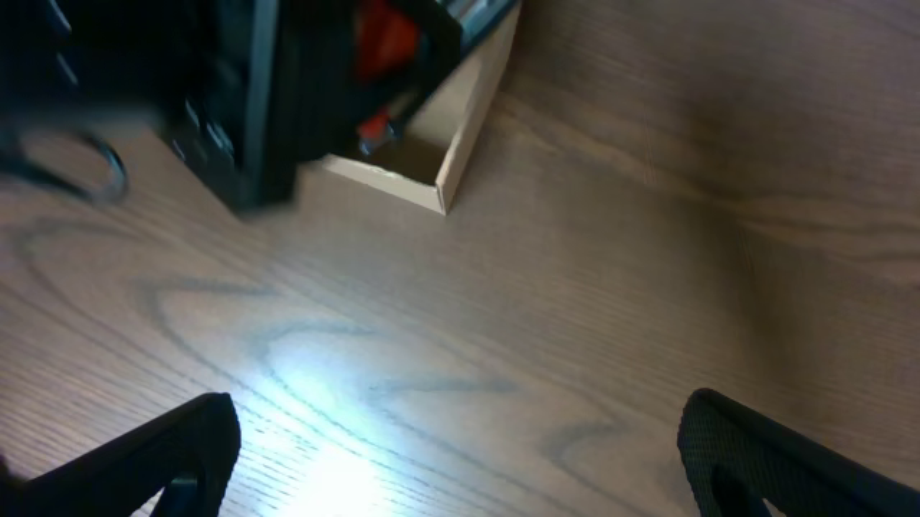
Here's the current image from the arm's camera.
Laterally, the box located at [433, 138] lies away from the gripper tips by 2cm to the left.
Along where the gripper points, the separation between its tips and the box is 30cm.
